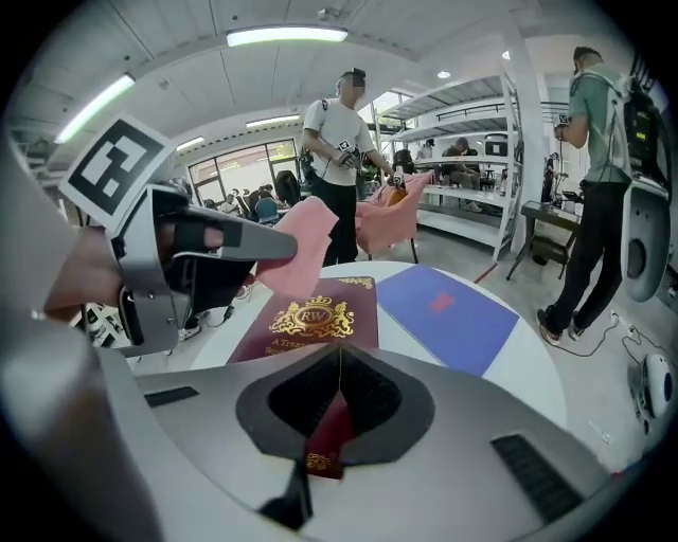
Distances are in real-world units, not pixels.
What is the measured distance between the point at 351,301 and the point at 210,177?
6510 millimetres

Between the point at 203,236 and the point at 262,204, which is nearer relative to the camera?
the point at 203,236

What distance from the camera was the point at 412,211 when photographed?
1.202 metres

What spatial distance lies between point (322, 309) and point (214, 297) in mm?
122

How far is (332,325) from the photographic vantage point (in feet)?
0.558

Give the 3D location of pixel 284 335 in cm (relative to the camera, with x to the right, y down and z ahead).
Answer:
(-6.4, 7.7, 16.6)

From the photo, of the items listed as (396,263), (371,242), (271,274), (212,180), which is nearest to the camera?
(271,274)

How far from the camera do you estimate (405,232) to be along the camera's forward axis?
1.294 m

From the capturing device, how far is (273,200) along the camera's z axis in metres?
3.042

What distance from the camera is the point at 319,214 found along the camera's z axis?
0.182 metres

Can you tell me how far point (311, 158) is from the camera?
1.005 m

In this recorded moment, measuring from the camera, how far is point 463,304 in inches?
8.20

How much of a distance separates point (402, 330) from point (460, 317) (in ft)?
0.291

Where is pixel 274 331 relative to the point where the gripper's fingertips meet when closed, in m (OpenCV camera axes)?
(-0.070, 0.023, 0.064)

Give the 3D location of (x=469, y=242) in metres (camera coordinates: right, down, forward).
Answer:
(1.601, -0.294, 1.685)

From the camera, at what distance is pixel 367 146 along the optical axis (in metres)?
1.106

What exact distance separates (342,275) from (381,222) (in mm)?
963

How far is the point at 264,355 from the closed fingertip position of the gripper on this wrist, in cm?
9.0

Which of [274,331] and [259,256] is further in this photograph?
[274,331]

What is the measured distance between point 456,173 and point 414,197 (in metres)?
1.788

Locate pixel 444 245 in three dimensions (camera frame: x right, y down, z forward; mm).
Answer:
(1246, -260, 1746)

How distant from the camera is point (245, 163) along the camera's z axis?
165.44 inches

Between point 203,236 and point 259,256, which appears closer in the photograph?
point 203,236

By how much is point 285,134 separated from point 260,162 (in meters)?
1.188

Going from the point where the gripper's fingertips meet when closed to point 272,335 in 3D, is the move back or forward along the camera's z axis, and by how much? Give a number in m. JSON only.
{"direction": "forward", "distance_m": 0.060}

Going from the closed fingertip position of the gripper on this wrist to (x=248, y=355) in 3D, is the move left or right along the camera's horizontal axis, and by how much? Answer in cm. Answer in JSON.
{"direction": "left", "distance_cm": 9.2}

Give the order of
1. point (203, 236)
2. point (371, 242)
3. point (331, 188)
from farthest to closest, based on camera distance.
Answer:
point (371, 242), point (331, 188), point (203, 236)
